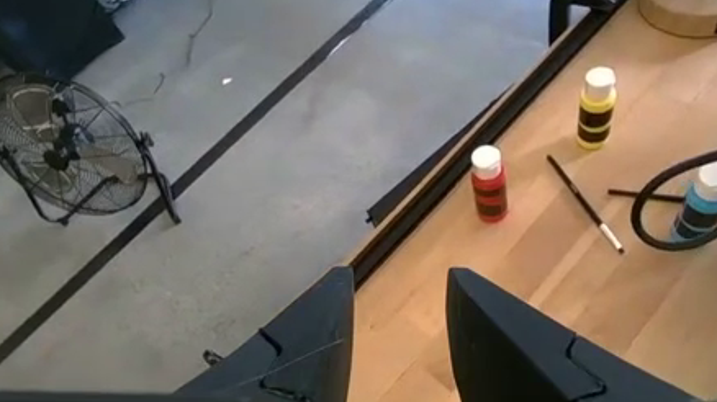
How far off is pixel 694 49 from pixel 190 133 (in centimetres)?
179.2

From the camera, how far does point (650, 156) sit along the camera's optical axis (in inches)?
22.77

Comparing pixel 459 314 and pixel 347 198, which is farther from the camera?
pixel 347 198

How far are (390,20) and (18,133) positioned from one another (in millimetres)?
1405

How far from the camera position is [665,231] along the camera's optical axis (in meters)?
0.529

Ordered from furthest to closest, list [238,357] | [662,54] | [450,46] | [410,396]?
[450,46] > [662,54] > [410,396] > [238,357]

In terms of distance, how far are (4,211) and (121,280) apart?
0.766 meters

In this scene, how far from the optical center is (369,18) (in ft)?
7.145

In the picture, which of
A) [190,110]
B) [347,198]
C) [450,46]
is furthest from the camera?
[190,110]

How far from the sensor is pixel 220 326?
1.568 metres

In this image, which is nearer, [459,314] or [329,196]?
[459,314]

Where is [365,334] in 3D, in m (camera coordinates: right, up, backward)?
(0.007, -0.139, -0.552)

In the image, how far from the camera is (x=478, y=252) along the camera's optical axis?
569mm

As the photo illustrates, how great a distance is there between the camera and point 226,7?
2.498 m

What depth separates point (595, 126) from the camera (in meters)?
0.571

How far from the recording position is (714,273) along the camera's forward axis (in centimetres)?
49.5

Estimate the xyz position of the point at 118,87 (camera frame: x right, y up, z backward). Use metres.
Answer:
(-1.089, 0.515, -2.370)

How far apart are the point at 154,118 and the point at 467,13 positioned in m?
1.332

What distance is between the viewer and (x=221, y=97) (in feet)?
7.038

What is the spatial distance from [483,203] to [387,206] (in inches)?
21.56

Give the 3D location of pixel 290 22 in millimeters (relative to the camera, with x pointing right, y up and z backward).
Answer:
(-298, 781, -2299)

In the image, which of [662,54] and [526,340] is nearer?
[526,340]

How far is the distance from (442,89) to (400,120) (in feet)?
0.629
